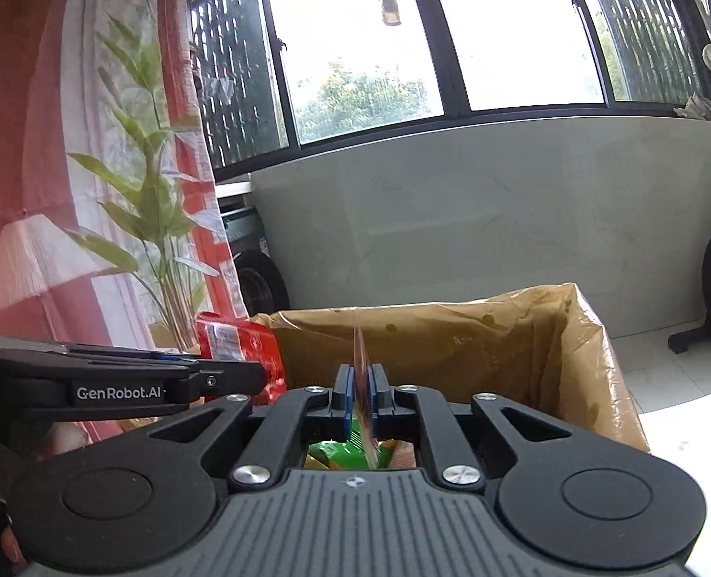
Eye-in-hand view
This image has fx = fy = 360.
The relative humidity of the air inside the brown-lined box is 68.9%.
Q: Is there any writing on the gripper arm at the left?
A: Yes, the arm at the left has white lettering on it.
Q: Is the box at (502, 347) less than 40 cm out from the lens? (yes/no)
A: yes
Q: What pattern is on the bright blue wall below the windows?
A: The wall below the windows is actually a plain grey, not bright blue.
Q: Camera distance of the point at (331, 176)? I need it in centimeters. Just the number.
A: 138.1
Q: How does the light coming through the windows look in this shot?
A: Very bright and overexposed
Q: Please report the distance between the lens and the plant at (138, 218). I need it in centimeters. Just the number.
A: 58.5
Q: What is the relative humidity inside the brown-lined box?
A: The relative humidity inside the brown-lined box is 68.9%.
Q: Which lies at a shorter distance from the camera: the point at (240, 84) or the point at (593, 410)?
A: point at (593, 410)
